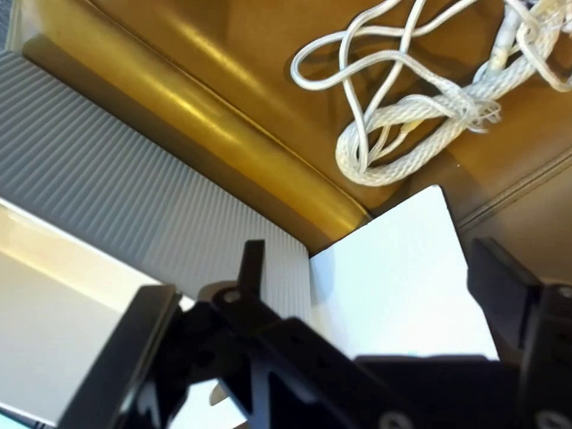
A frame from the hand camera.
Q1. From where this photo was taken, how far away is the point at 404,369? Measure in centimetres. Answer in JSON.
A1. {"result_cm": 9.1}

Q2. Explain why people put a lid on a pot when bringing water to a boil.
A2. A lid traps heat and steam, so the water boils faster and uses less energy.

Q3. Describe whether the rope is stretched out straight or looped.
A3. The rope is looped and bundled, with thinner cords trailing loosely from it.

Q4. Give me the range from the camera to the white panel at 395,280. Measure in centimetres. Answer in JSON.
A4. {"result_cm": 39.2}

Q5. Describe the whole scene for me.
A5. A bundle of white rope with loose thin cords lies on a shiny brown, leather-like surface. A ridged pale grey object and a flat white piece sit nearby. Black gripper parts fill the bottom of the view.

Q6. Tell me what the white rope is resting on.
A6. The white rope is lying on a brown, leather-like surface.

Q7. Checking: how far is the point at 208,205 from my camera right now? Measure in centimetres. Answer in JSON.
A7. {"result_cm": 41.9}

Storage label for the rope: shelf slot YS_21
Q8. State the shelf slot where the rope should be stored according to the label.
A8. The rope should be stored in shelf slot YS_21.

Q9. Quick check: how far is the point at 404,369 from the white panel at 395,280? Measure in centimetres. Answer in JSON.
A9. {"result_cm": 31.2}

